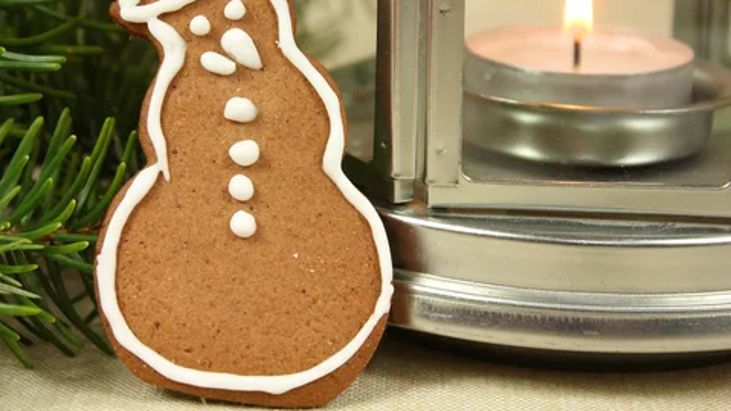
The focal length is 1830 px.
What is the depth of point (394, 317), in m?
0.289
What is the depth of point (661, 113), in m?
0.295
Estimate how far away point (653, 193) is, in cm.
28.4
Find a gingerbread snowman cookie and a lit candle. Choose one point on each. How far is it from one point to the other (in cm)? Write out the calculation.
Gingerbread snowman cookie: pixel (237, 182), depth ≈ 28.2 cm
Lit candle: pixel (580, 63), depth ≈ 30.7 cm
Gap in the image plane ≈ 6.0 cm
Depth gap = 30.7 - 28.2 = 2.5 cm
Total distance = √(gap in the image plane² + depth gap²) = √(6.0² + 2.5²) = 6.5 cm
